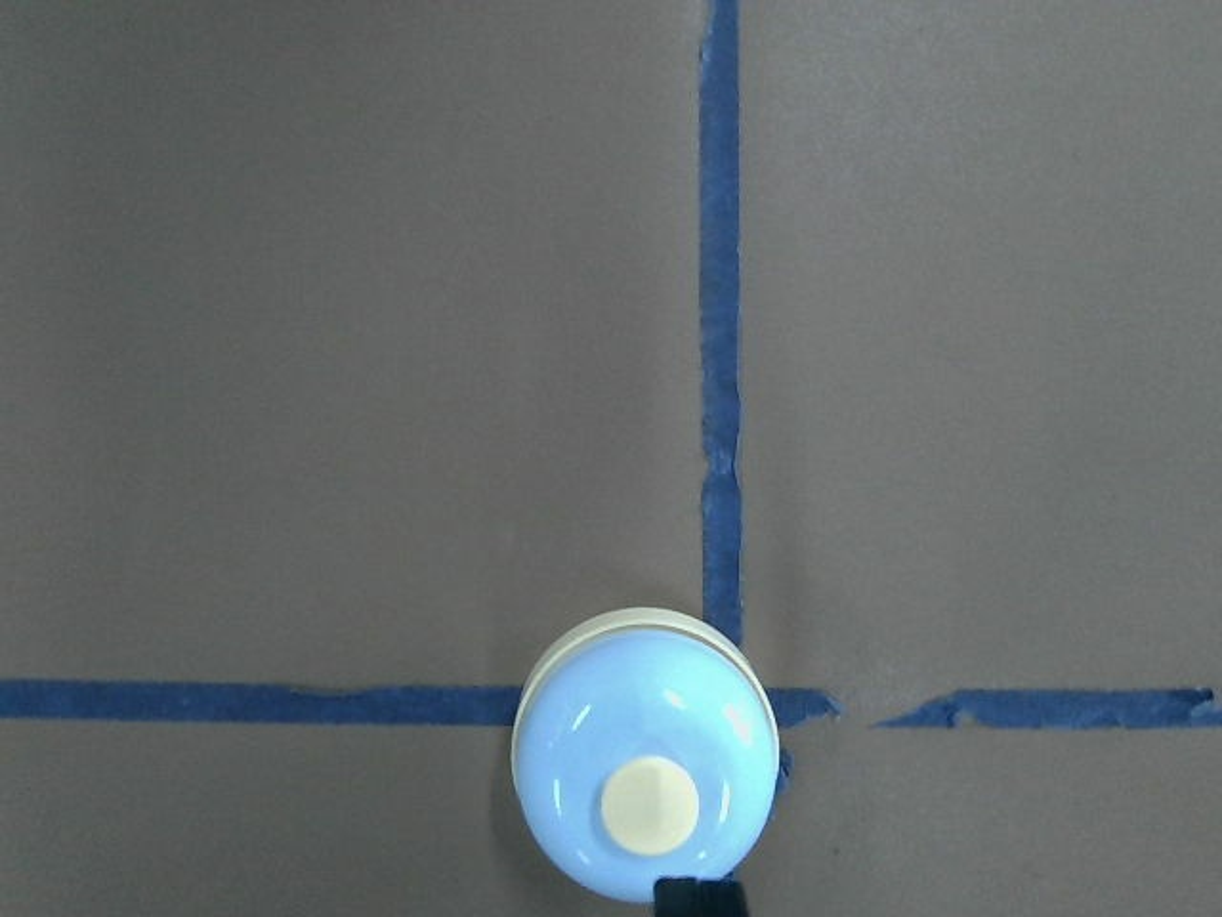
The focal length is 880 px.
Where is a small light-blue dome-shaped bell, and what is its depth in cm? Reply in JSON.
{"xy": [650, 784], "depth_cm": 18.0}
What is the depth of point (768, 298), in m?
0.222
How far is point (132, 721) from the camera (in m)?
0.222
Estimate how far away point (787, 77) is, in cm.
22.2
